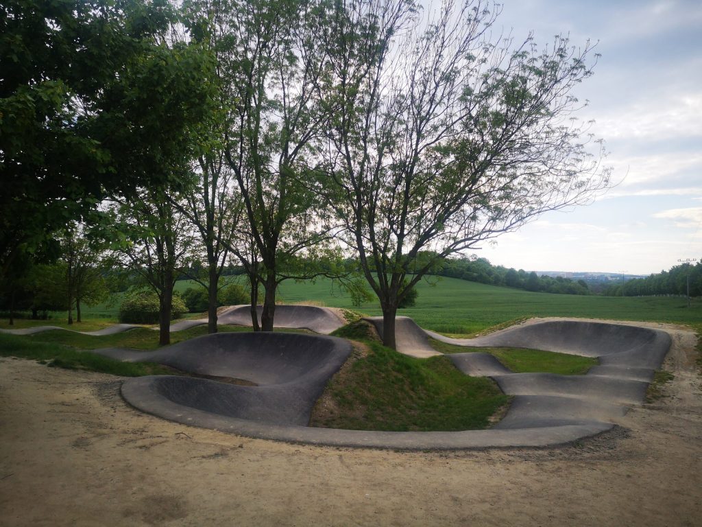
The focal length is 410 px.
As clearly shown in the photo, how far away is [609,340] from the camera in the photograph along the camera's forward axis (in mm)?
22328

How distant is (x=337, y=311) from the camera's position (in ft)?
108

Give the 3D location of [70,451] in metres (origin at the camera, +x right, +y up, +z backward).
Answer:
(-3.68, -2.47, -5.42)

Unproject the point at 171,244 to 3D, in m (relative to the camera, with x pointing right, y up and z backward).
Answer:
(-9.42, 0.99, -21.64)

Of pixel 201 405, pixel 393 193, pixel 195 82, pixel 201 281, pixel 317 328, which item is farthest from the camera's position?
pixel 317 328

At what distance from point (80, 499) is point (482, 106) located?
1756cm

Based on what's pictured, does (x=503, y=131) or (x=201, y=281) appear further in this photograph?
(x=201, y=281)

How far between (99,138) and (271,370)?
10.2m

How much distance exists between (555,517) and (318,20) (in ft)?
60.6

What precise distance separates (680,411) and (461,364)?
8.19 m

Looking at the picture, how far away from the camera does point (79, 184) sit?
6457mm

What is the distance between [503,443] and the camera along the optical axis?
21.5ft

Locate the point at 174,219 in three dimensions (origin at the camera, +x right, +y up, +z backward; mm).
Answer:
(-9439, 2328, -22109)

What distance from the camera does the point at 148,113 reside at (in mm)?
7066

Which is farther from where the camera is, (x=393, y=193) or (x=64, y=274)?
(x=64, y=274)

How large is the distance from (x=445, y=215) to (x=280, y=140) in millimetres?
8071

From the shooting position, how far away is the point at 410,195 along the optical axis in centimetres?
1789

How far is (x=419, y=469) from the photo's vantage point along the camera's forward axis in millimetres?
5461

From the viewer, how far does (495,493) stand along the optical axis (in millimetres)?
4754

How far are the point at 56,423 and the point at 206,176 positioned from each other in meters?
15.7

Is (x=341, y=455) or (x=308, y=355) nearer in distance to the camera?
(x=341, y=455)

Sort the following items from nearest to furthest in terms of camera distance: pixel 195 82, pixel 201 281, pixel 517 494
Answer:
pixel 517 494 → pixel 195 82 → pixel 201 281

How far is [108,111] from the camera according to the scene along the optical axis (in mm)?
7129
